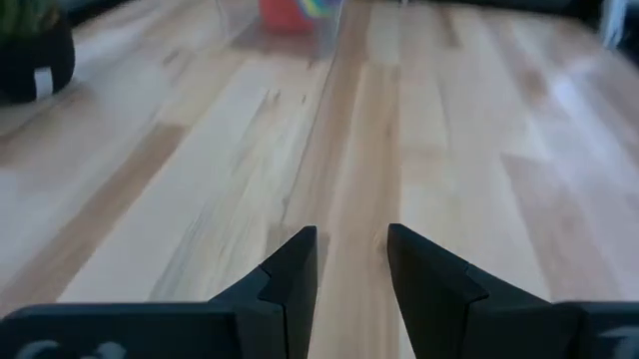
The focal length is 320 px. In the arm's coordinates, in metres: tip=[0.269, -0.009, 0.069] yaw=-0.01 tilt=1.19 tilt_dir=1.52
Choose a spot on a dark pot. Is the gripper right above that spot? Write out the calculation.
Dark pot: at (36, 56)
Going straight down, the gripper lands at: (327, 338)
Error right in the image: about -0.238 m
Error up in the image: about 0.190 m
Image right, in the arm's axes = (cos(yaw), sin(yaw)) = (cos(-0.01), sin(-0.01)) = (1.000, -0.010)
Image up, in the arm's axes = (-sin(yaw), cos(yaw)) = (0.010, 1.000)
Move = error right * image right + error up * image up = -0.238 * (1.000, -0.010) + 0.190 * (0.010, 1.000) = (-0.236, 0.192) m
New position = tip + move = (0.269, -0.009) + (-0.236, 0.192) = (0.033, 0.183) m
Distance to move = sqrt((-0.236)^2 + 0.192^2) = 0.304 m
Lined up (within 0.02 m)? 0.304 >= 0.02, so no
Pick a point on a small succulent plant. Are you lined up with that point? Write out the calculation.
Small succulent plant: at (30, 16)
Going straight down, the gripper lands at: (327, 338)
Error right in the image: about -0.228 m
Error up in the image: about 0.191 m
Image right, in the arm's axes = (cos(yaw), sin(yaw)) = (cos(-0.01), sin(-0.01)) = (1.000, -0.010)
Image up, in the arm's axes = (-sin(yaw), cos(yaw)) = (0.010, 1.000)
Move = error right * image right + error up * image up = -0.228 * (1.000, -0.010) + 0.191 * (0.010, 1.000) = (-0.226, 0.193) m
New position = tip + move = (0.269, -0.009) + (-0.226, 0.193) = (0.043, 0.184) m
Distance to move = sqrt((-0.226)^2 + 0.193^2) = 0.297 m
Lined up (within 0.02 m)? 0.297 >= 0.02, so no
